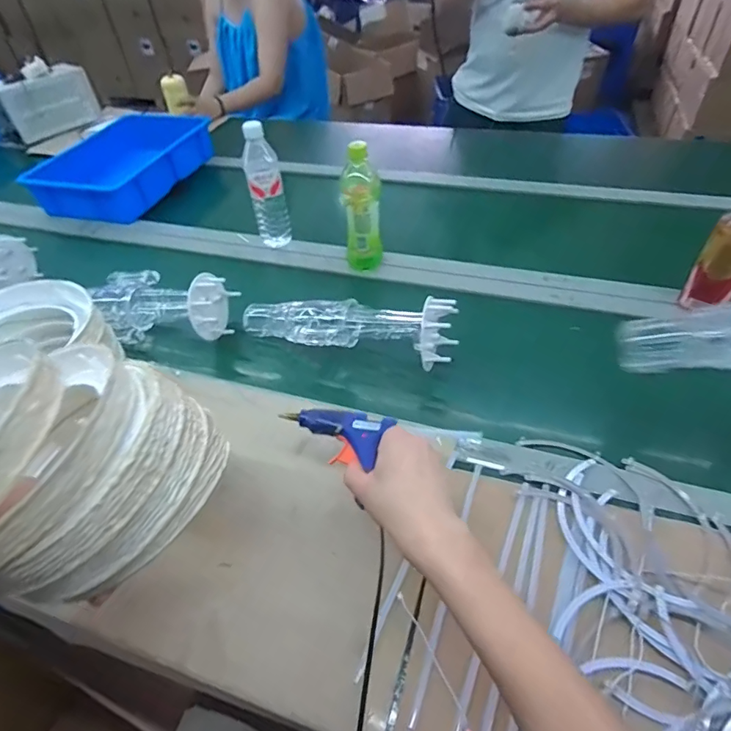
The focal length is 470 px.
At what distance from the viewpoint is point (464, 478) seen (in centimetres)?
55.4

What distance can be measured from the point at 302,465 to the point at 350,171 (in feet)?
1.562

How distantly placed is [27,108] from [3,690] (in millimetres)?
1572

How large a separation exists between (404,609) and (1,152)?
1.840m

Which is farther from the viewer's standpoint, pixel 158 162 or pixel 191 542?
pixel 158 162

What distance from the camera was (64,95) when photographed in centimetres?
147.9

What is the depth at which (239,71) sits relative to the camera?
169.9 centimetres

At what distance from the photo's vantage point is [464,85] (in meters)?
1.380

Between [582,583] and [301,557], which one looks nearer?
[582,583]

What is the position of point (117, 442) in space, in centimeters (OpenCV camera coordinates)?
(-19.5, 6.0, 36.6)

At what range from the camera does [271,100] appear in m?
1.664

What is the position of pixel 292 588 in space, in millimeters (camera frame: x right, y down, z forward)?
(-78, 239, 500)

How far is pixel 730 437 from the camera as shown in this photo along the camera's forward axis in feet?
2.211

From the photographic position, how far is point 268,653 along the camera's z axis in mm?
465

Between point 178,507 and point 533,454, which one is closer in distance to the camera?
point 178,507

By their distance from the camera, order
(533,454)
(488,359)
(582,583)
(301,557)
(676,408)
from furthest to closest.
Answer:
(488,359)
(676,408)
(533,454)
(301,557)
(582,583)

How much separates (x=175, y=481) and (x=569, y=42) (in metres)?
1.407

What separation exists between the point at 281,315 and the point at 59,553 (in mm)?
448

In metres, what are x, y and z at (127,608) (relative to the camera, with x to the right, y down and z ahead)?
(-0.248, 0.252, 0.485)

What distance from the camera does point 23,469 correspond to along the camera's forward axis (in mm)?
328

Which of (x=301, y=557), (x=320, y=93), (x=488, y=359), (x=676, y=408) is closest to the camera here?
(x=301, y=557)

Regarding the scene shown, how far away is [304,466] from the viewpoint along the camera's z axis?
1.870ft

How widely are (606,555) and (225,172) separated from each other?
130.9 centimetres
